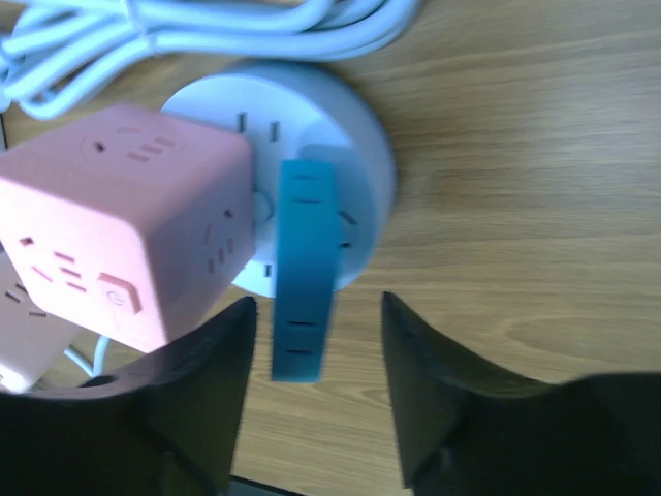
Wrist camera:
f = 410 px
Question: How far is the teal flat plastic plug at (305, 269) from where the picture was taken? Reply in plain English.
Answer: The range from the camera to the teal flat plastic plug at (305, 269) is 10.8 cm.

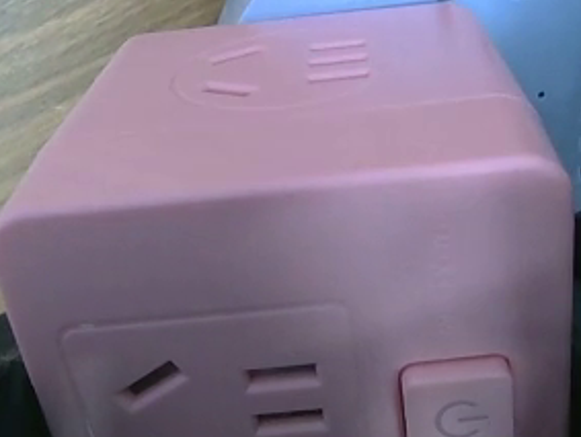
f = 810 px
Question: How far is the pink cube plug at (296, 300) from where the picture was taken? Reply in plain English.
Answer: The range from the camera to the pink cube plug at (296, 300) is 8.6 cm.

